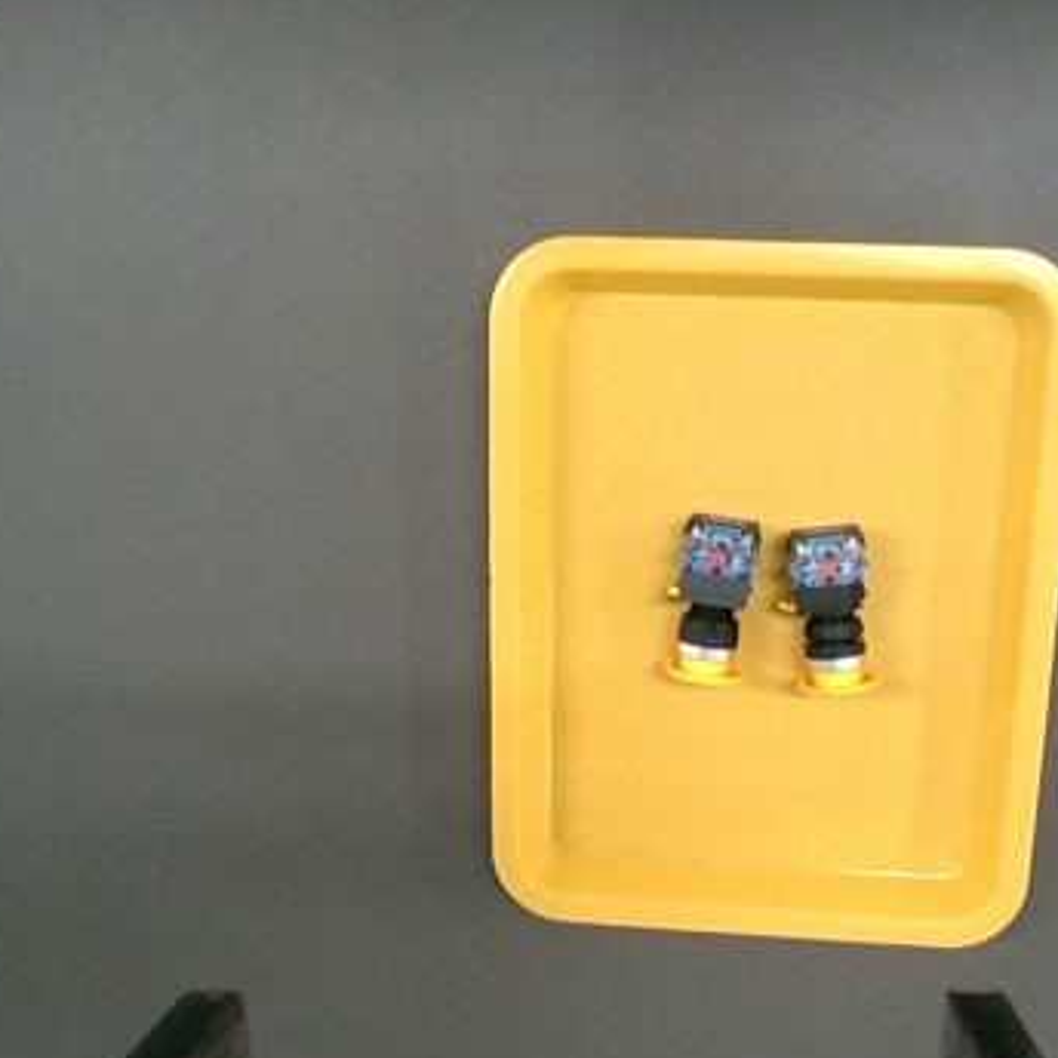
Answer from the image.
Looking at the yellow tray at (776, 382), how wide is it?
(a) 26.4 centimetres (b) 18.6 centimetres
(a)
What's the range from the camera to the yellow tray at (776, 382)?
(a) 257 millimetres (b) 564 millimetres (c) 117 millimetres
(b)
